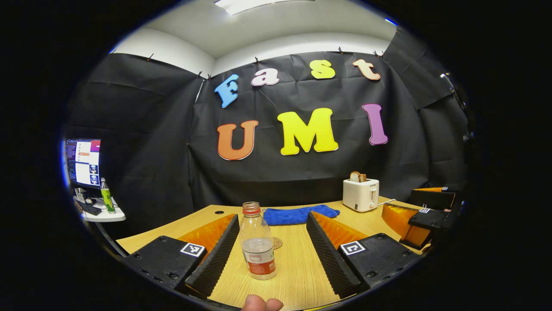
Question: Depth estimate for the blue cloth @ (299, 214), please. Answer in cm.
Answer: approx. 53.3 cm

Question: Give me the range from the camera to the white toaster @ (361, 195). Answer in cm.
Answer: approx. 46.6 cm

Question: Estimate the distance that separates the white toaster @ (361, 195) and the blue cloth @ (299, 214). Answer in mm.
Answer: approx. 272 mm

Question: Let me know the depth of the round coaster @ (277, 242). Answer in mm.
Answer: approx. 333 mm

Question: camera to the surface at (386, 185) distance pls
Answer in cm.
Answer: approx. 63.4 cm

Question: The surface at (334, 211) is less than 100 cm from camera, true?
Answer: yes

